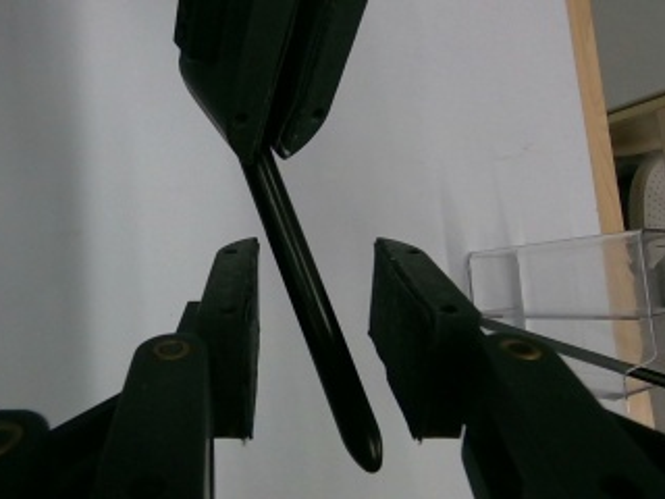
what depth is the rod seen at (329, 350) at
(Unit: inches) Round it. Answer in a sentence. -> Along the camera's viewing axis, the rod seen at (329, 350) is 3 in out.
